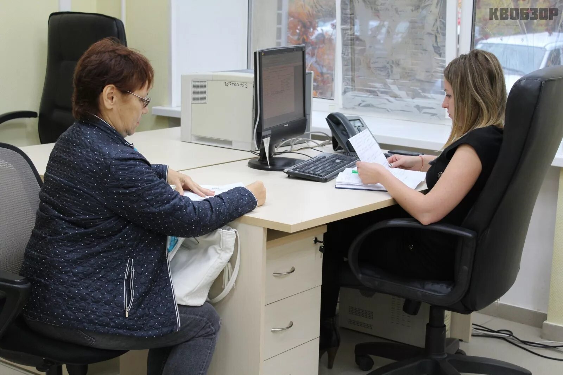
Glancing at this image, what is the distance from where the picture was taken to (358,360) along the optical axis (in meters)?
2.38

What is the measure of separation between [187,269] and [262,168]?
2.45 feet

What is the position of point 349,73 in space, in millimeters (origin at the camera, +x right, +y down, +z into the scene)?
(393, -654, 3580)

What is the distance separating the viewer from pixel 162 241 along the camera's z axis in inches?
60.0

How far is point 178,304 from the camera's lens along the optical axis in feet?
5.20

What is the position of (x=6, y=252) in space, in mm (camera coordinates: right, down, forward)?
(-703, 166, 1595)

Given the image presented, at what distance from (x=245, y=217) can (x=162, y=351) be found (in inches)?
17.0

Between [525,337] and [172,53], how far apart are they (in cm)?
243

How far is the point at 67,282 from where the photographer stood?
142cm

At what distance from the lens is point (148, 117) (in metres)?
3.86

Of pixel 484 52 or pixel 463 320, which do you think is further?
pixel 463 320

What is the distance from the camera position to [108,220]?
143 cm

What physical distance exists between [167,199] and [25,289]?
0.37m

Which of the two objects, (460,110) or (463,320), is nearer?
(460,110)

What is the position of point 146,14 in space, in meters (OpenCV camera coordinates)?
(-0.81, -1.04, 3.74)

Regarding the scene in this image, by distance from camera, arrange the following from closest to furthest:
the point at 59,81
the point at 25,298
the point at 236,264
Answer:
the point at 25,298, the point at 236,264, the point at 59,81

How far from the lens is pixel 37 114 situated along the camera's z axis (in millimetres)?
3449

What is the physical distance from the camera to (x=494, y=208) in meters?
1.73

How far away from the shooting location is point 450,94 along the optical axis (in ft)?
6.39

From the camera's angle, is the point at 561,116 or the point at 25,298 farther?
the point at 561,116

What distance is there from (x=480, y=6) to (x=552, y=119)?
1508mm

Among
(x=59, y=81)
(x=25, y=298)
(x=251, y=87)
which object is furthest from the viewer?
(x=59, y=81)

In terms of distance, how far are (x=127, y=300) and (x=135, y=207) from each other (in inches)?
8.6
